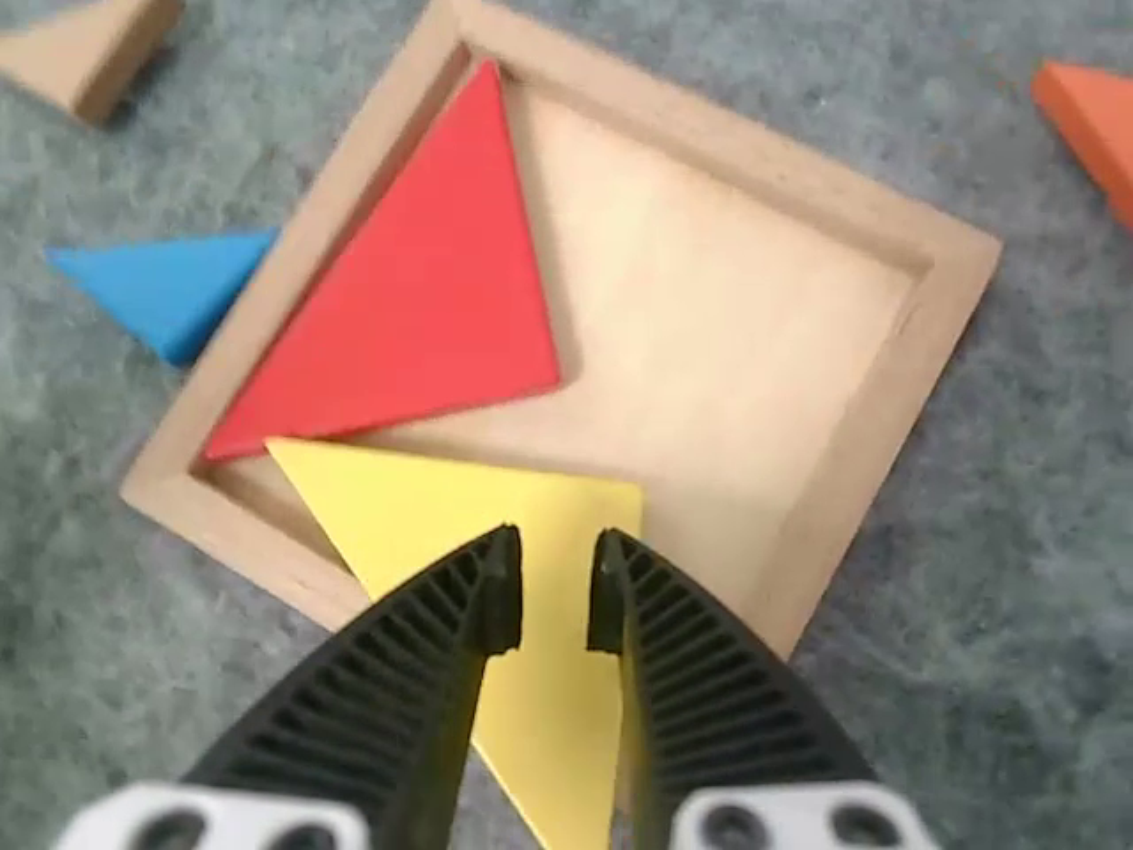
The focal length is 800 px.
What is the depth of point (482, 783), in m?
0.15
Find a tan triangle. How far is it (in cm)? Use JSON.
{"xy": [80, 43], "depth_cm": 16.4}
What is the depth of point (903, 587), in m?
0.15
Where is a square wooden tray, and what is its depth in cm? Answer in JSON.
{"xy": [880, 417], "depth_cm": 14.5}
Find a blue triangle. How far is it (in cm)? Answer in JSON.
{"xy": [169, 285], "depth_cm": 15.5}
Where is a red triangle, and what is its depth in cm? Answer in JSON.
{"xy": [416, 301], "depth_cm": 15.1}
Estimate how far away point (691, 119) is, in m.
0.16
